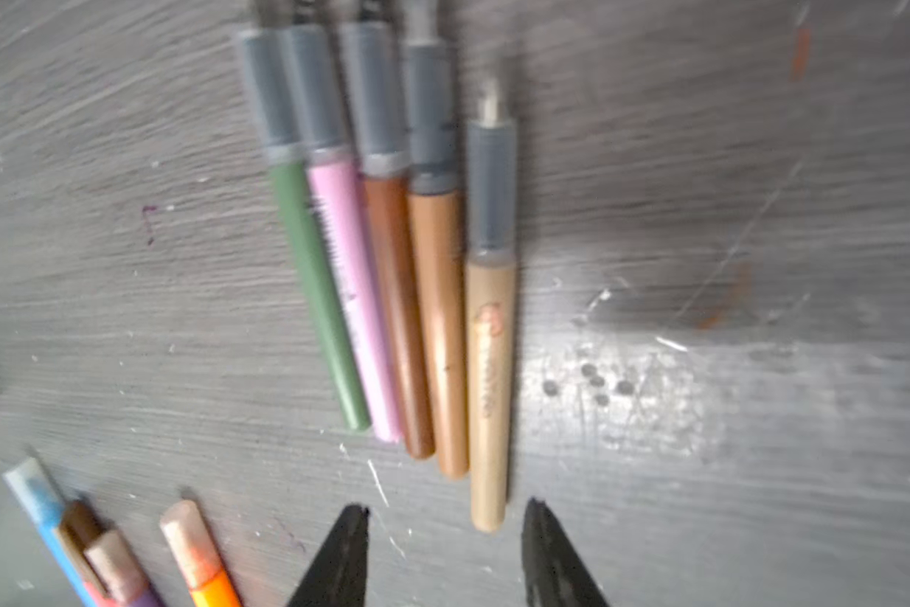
1. gripper pushed 7.6 cm where it points... still short of the tan pen located at [433, 199]? Reply YES or NO.
NO
2. Where is the slim beige pen barrel located at [487, 279] left-right relative to the gripper fingers, and how far? Reply in plain English.
With respect to the gripper tips, the lateral displacement of the slim beige pen barrel located at [487, 279] is 1 cm to the right.
3. Give the up/down error between the gripper's forward axis and the slim beige pen barrel located at [487, 279], measured in the wrist camera view. Reply in plain English.
In the tool frame, the up-or-down offset from the tool line to the slim beige pen barrel located at [487, 279] is 3 cm up.
4. How far ahead, along the approach direction, is the slim beige pen barrel located at [487, 279] from the gripper fingers? Reply in plain English.
To be level with the slim beige pen barrel located at [487, 279], the gripper must still advance 4 cm.
